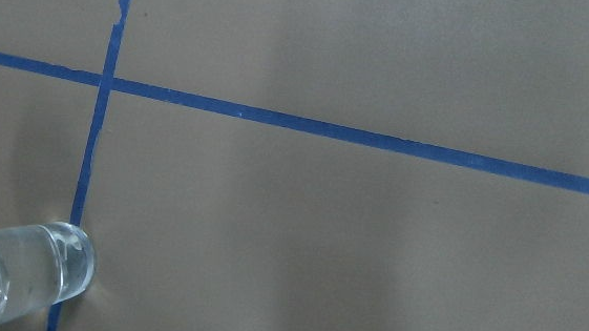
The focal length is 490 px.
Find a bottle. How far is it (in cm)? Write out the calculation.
Pixel: (13, 271)
Edges: (14, 228), (25, 313)
Size in pixels = √((25 - 14)² + (313 - 228)²) = 86 px
Real size ≈ 5.6 cm
Depth = focal length × real size / size in pixels = 490 × 5.6 / 86 = 31.9 cm
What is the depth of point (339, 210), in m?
0.343
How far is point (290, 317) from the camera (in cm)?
34.8
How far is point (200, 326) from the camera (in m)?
0.361
